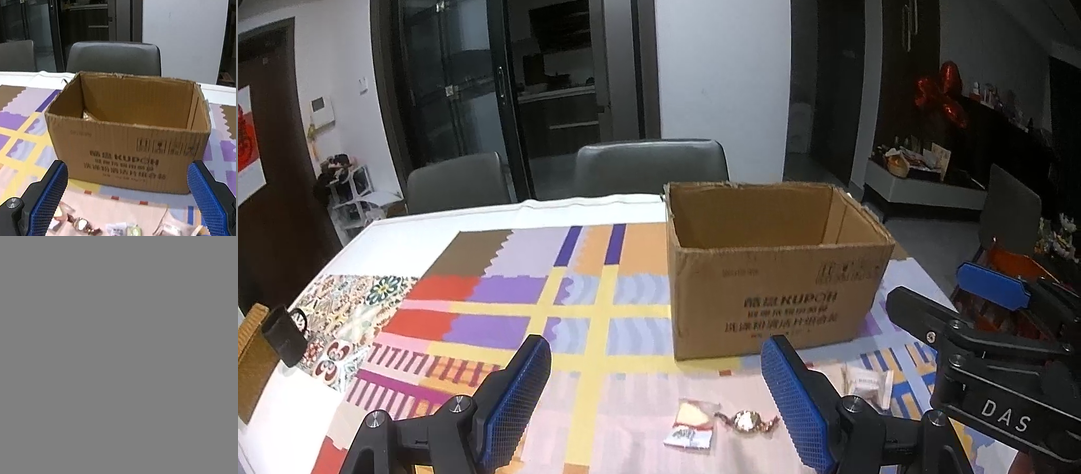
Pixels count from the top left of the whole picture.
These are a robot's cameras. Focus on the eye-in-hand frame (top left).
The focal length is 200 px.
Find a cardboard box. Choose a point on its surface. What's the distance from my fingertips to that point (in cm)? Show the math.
Where the fingertips would meet: pixel (129, 162), depth: about 12.9 cm
Cardboard box: pixel (130, 140), depth: about 26.0 cm
Ahead = object depth - fingertip depth = 26.0 - 12.9 = 13.1 cm
Right of the fingertips: about 0.2 cm
Down from the fingertips: about 0.6 cm
Straight-line distance = sqrt(ahead^2 + right^2 + down^2) = sqrt(13.1^2 + 0.2^2 + 0.6^2) = 13.1 cm
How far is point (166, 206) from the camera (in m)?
0.30
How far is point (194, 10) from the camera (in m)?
1.19
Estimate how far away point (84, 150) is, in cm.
29.0
